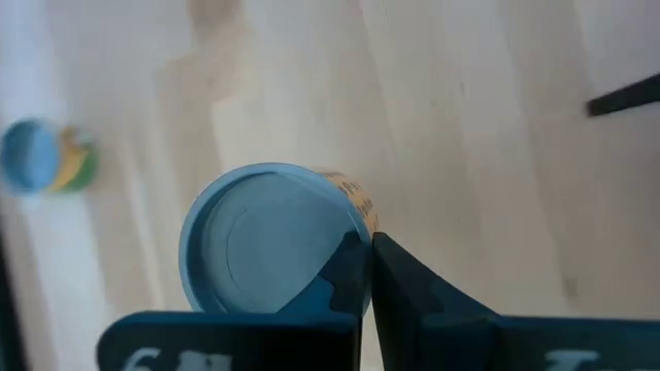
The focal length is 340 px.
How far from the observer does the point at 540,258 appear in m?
0.234

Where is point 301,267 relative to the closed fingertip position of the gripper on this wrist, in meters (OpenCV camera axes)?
(-0.022, 0.010, 0.013)

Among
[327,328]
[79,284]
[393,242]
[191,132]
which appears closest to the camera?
[327,328]

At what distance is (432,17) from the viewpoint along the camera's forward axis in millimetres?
247

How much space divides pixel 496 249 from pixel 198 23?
0.988 feet

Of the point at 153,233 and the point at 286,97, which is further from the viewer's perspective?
the point at 153,233

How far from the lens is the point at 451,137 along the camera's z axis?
0.805 ft

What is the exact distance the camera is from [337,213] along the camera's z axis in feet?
0.386

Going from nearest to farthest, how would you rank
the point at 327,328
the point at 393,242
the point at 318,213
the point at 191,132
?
the point at 327,328
the point at 393,242
the point at 318,213
the point at 191,132

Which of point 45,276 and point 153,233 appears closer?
point 153,233

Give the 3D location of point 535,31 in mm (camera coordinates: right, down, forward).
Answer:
(143, -112, 234)

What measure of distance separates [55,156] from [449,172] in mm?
319

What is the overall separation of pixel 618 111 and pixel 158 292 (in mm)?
383

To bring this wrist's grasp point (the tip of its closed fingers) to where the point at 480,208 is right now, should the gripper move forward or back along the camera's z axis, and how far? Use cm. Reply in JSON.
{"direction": "forward", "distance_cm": 13.2}

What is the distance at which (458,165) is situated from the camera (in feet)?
0.802

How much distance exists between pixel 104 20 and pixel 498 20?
33.5 centimetres

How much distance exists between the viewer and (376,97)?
0.837ft

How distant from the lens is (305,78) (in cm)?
26.6

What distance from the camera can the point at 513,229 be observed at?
23.7 centimetres

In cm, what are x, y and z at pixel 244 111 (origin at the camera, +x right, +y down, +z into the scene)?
(-7.3, -6.4, 27.6)

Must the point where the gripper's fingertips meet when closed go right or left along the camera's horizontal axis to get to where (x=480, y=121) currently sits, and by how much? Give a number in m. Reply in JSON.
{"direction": "right", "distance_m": 0.097}

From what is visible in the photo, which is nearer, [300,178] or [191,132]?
[300,178]

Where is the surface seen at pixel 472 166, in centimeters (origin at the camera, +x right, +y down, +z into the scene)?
(10.2, -1.7, 24.2)

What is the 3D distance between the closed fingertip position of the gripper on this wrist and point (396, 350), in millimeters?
40

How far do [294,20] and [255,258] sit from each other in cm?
21.6

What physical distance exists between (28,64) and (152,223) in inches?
7.92

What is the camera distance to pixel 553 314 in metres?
0.235
